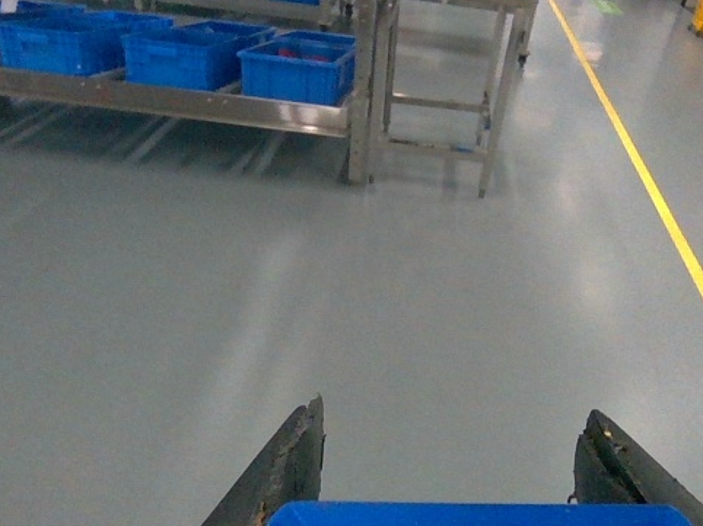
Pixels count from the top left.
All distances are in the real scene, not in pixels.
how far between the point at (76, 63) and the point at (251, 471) 2456 mm
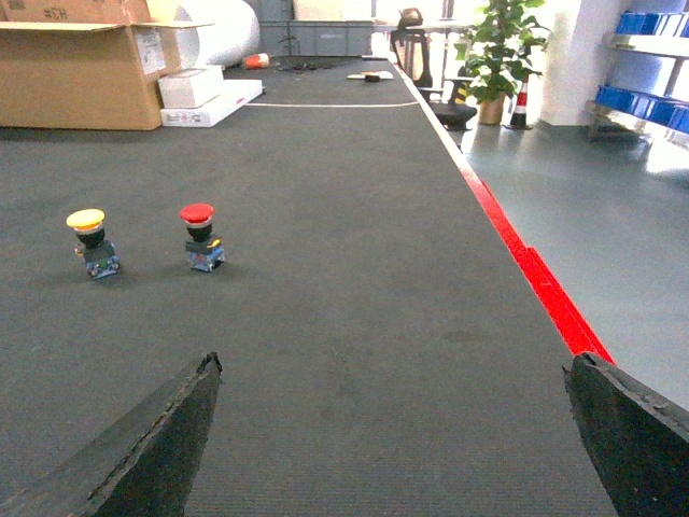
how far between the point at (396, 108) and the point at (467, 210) 808 mm
